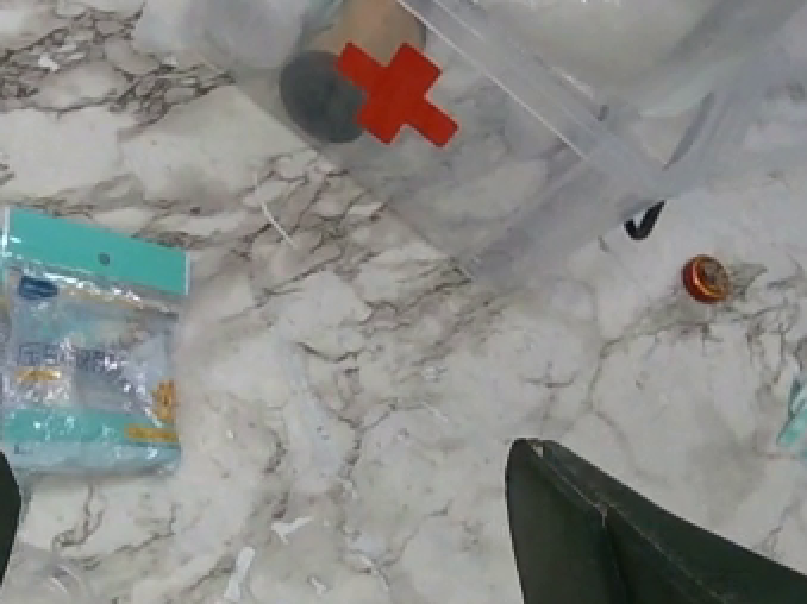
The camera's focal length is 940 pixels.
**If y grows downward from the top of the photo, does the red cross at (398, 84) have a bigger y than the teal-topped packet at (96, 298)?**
No.

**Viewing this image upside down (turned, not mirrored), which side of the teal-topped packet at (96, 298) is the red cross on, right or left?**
Left.

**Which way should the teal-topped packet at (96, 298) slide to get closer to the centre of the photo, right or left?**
Right.

